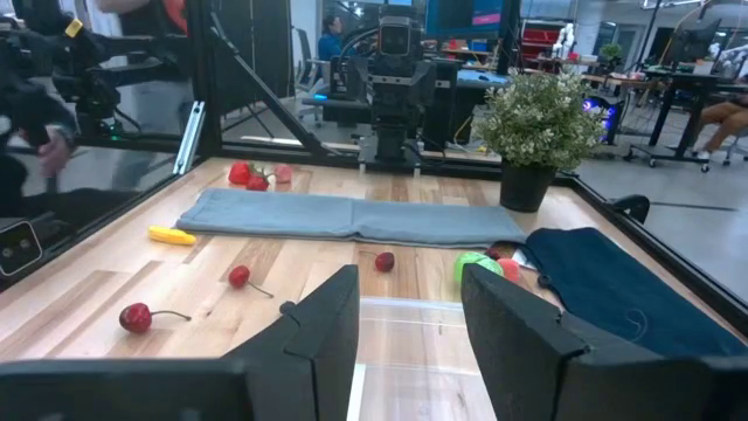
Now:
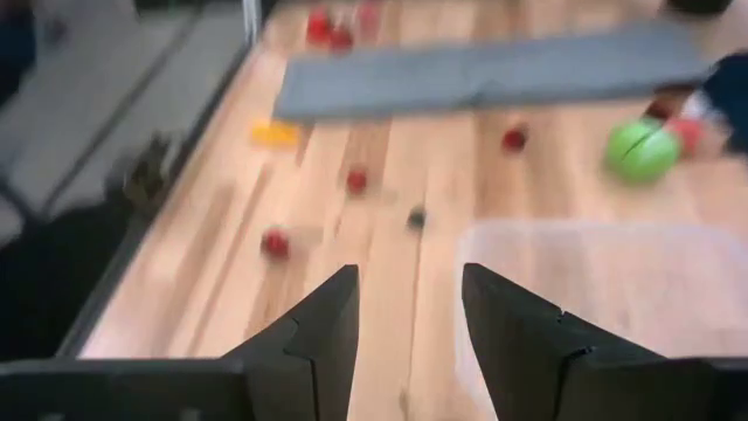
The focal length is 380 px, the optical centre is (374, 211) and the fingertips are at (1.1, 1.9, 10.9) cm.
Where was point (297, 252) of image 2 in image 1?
[160, 327]
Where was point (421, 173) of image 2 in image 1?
[301, 279]
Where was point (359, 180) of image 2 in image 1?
[241, 278]
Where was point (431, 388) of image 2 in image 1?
out of view
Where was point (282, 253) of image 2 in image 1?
[143, 324]
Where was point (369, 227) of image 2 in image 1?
[241, 313]
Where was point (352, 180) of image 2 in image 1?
[234, 277]
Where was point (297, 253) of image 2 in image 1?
[159, 328]
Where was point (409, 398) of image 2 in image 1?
out of view
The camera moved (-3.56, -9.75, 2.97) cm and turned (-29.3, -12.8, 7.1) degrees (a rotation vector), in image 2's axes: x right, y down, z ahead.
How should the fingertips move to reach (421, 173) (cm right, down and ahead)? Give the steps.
Match in image 1: (301, 279)
Lens distortion: small
With the camera's turn undone = (301, 279) rotated by (29.3, 12.8, -7.1) degrees = (384, 83)
Parallax in y = 83 − 173 = -90 px
Pixels from centre = 83 − 211 = -128 px
Depth = (focal length × move down − pixels from centre × move ahead) / parallax = (380 × (-9.75) − (-128) × 2.97) / (-90) = (-3705 − (-380.16)) / (-90) = -3324.84 / (-90) = 36.9 cm
Right of the camera = (x − centre x) × depth / focal length = (421 − 374) × 36.9 / 380 = 4.6 cm
Down from the camera = (y − centre y) × depth / focal length = (173 − 211) × 36.9 / 380 = -3.7 cm
From the fingertips = (right, down, depth) − fingertips = (4.6, -3.7, 36.9) − (1.1, 1.9, 10.9) = (3.5, -5.6, 26.0) cm
Between the fingers? no
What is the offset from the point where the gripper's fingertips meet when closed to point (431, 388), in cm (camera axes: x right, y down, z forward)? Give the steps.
Match in image 1: out of view, so can't triangulate
Estimated depth ≈ 25.4 cm
Right of the camera ≈ 3.9 cm
Down from the camera ≈ 12.0 cm
From the fingertips = (right, down, depth) − fingertips = (3.9, 12.0, 25.4) − (1.1, 1.9, 10.9) = (2.8, 10.1, 14.5) cm
Between the fingers? no
